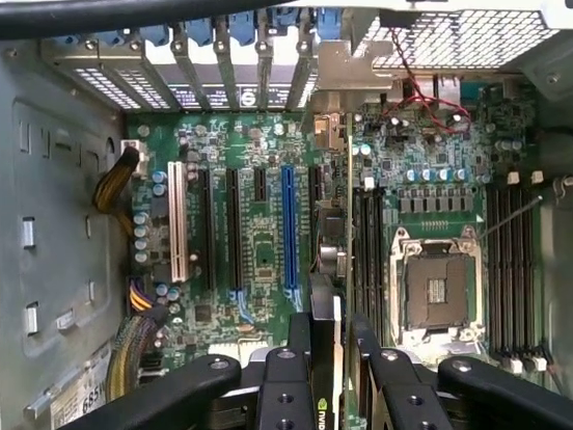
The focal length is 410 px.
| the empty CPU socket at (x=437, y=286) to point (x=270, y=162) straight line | 6 inches |
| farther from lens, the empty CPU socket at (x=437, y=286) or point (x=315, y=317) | the empty CPU socket at (x=437, y=286) |
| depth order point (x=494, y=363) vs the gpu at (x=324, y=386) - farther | point (x=494, y=363) |
